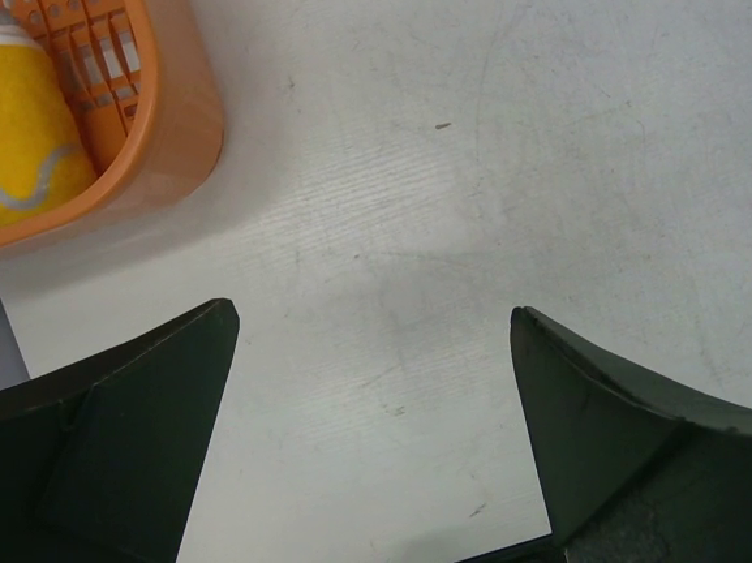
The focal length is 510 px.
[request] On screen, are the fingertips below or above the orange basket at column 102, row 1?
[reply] below
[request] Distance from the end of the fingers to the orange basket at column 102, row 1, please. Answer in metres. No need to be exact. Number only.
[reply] 0.39
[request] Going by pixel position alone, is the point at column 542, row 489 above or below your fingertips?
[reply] below
